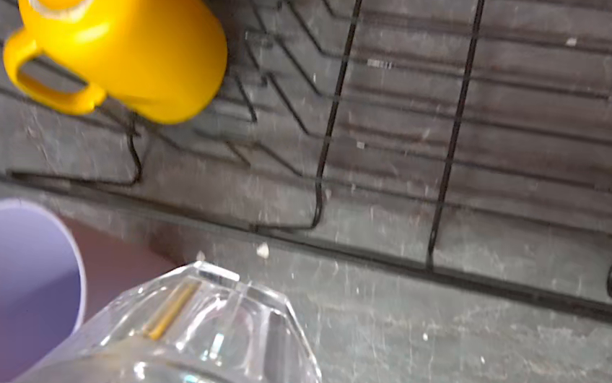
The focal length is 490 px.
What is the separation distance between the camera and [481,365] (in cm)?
29.6

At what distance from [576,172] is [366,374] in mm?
182

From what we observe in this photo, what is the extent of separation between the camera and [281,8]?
38.2 cm

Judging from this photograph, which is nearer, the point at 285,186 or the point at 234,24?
the point at 285,186

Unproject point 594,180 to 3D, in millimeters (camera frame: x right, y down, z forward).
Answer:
(183, -6, 303)

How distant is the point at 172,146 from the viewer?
1.251ft

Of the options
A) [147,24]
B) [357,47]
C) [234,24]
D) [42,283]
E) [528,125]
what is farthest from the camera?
[234,24]

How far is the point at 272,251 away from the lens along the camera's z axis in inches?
13.61

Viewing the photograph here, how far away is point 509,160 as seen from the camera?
12.52 inches

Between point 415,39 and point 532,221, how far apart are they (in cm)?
14.1

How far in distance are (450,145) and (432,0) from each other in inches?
3.81

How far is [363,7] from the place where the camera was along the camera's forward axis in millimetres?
366

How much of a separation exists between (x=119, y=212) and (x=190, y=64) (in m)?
0.132

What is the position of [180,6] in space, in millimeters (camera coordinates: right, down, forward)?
(-70, -94, 298)

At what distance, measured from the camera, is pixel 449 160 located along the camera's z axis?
32.4 cm

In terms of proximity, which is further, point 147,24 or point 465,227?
point 465,227

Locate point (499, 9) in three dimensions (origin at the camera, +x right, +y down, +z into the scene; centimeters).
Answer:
(13.0, -11.1, 34.1)

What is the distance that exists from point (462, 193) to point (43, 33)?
0.839 feet

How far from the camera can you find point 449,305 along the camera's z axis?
308 millimetres

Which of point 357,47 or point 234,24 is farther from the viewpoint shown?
point 234,24

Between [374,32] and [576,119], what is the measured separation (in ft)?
0.478

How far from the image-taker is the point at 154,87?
0.306m

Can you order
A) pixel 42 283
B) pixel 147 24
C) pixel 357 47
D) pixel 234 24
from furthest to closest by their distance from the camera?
pixel 234 24
pixel 357 47
pixel 42 283
pixel 147 24
